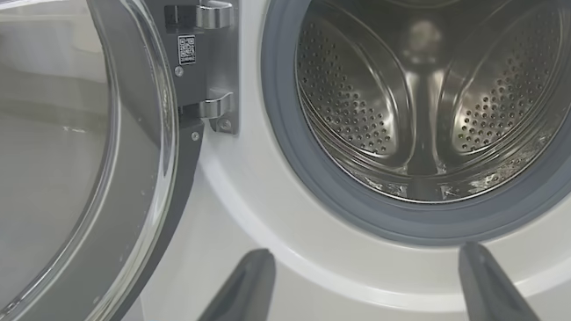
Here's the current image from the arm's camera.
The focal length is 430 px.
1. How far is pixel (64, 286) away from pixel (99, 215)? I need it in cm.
about 4.9cm
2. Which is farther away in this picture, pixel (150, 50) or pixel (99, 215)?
pixel (99, 215)
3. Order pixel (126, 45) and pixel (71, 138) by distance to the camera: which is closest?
pixel (126, 45)
